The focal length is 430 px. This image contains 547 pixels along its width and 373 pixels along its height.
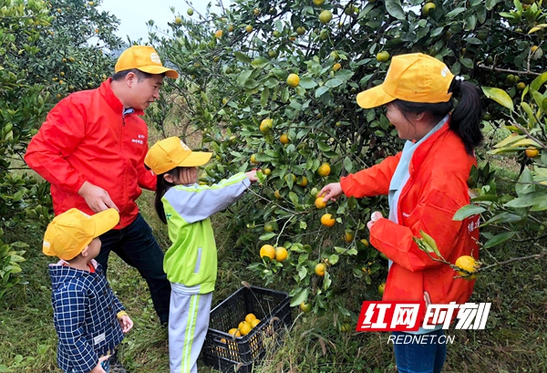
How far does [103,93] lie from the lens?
2160 mm

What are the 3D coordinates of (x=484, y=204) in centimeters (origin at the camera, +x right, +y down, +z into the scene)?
(60, 5, 121)

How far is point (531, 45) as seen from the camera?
2027 millimetres

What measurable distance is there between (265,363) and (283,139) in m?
1.23

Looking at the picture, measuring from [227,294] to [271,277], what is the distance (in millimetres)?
1353

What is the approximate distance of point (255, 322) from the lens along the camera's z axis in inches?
104

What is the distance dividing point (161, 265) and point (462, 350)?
71.5 inches

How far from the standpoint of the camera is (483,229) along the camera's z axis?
2.72 metres

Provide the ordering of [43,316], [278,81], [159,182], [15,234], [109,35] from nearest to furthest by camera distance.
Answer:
[278,81], [159,182], [43,316], [15,234], [109,35]

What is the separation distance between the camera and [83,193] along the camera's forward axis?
79.7 inches

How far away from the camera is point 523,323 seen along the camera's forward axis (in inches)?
107

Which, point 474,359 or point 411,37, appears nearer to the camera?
point 411,37

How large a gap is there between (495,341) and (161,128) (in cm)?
313

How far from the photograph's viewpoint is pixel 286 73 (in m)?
1.85

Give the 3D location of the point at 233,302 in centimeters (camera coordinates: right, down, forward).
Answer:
(-26, 76, 280)

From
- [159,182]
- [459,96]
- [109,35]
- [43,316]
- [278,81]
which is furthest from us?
[109,35]

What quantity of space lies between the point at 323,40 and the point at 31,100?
6.46 ft

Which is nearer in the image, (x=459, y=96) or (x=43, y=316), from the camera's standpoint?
(x=459, y=96)

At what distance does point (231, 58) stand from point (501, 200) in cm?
227

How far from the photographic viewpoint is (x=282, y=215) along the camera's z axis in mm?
2025

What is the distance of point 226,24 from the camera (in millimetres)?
3006

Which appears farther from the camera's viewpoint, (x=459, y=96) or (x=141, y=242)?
(x=141, y=242)

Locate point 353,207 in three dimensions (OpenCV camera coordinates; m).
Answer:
(0.33, 0.09, 1.77)
